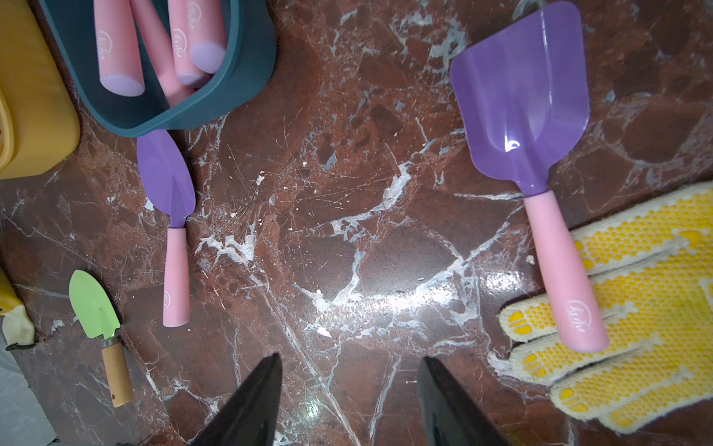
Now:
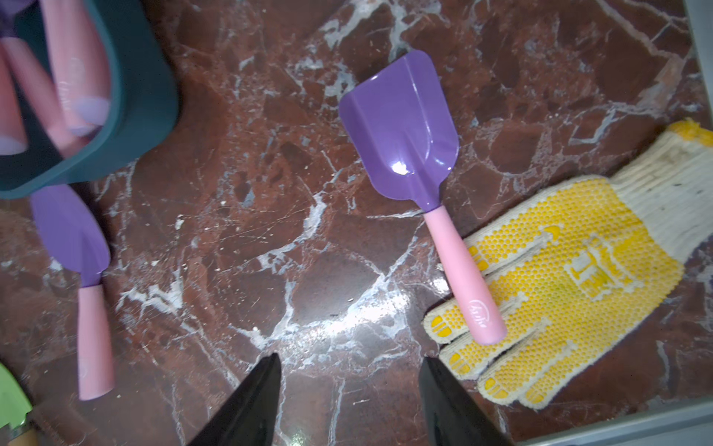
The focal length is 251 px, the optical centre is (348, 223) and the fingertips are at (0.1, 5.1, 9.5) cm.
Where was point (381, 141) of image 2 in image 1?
[490, 110]
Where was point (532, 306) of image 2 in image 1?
[641, 320]
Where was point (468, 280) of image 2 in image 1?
[570, 277]
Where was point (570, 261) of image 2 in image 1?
[709, 275]
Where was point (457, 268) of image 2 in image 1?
[558, 262]
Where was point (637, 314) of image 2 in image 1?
out of view
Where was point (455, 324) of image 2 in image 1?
[538, 323]
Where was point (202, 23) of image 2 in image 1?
out of view
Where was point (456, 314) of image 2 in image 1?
[541, 312]
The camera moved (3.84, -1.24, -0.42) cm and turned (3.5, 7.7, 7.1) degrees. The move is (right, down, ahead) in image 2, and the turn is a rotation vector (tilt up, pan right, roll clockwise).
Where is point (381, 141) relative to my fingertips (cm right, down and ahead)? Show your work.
Same point in image 1: (490, 110)
Lens distortion: small
Without the rotation = (490, 110) rotated by (-3.5, -7.7, -7.1) degrees = (433, 121)
Disparity in x = 433 - 381 = 52 px
Pixels from centre = 433 - 348 = 85 px
Depth = (focal length * move right - pixels from centre * move ahead) / disparity = (251 * 3.84 - 85 * (-0.42)) / 52 = (963.84 - (-35.7)) / 52 = 999.54 / 52 = 19.2 cm
Right of the camera ≈ 2.5 cm
Down from the camera ≈ -5.9 cm
Offset = (right, down, depth) - fingertips = (2.5, -5.9, 19.2) - (0.1, 5.1, 9.5) = (2.4, -11.0, 9.7) cm
Between the fingers? no
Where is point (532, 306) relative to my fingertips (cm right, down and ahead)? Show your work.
Same point in image 1: (641, 320)
Lens distortion: small
Without the rotation = (641, 320) rotated by (-3.5, -7.7, -7.1) degrees = (585, 293)
Disparity in x = 585 - 532 = 53 px
Pixels from centre = 585 - 348 = 237 px
Depth = (focal length * move right - pixels from centre * move ahead) / disparity = (251 * 3.84 - 237 * (-0.42)) / 53 = (963.84 - (-99.54)) / 53 = 1063.38 / 53 = 20.1 cm
Right of the camera ≈ 14.8 cm
Down from the camera ≈ 6.1 cm
Offset = (right, down, depth) - fingertips = (14.8, 6.1, 20.1) - (0.1, 5.1, 9.5) = (14.7, 1.0, 10.6) cm
Between the fingers? no
